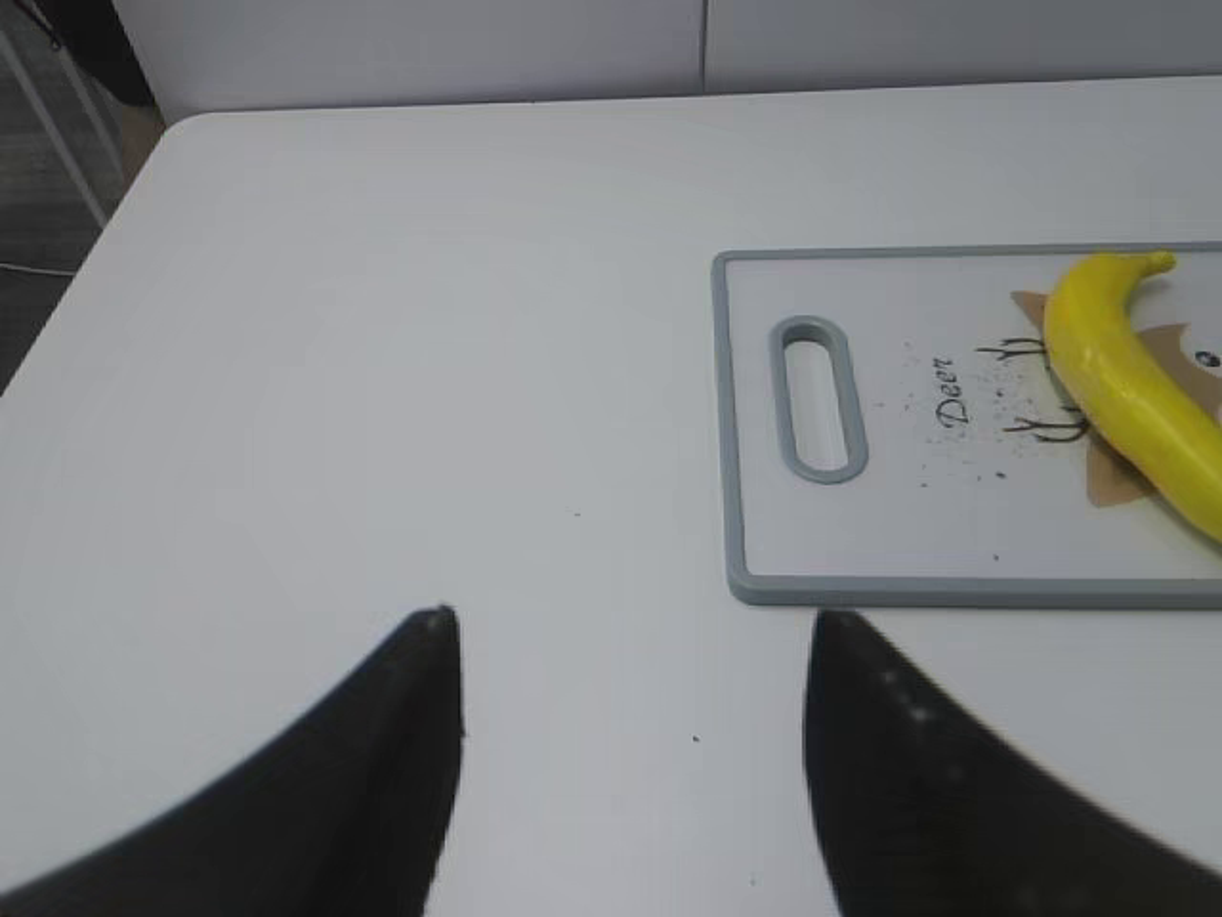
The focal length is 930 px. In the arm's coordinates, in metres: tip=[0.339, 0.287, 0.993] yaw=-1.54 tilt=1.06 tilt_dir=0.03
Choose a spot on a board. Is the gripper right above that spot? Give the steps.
Board: at (898, 497)
Spot straight below the gripper: below the picture
Gap right in the picture ≈ 0.126 m
Gap up in the picture ≈ 0.201 m
Picture right, in the arm's axes = (cos(yaw), sin(yaw)) = (cos(-1.54), sin(-1.54)) = (0.031, -1.000)
Picture up, in the arm's axes = (-sin(yaw), cos(yaw)) = (1.000, 0.031)
Move = gap right · picture right + gap up · picture up = 0.126 · (0.031, -1.000) + 0.201 · (1.000, 0.031) = (0.205, -0.120) m
New position = tip + move = (0.339, 0.287) + (0.205, -0.120) = (0.544, 0.167) m
Length of the move = √(0.205² + (-0.120)²) = 0.238 m
Lined up (within 0.02 m)? 0.238 ≥ 0.02, so no
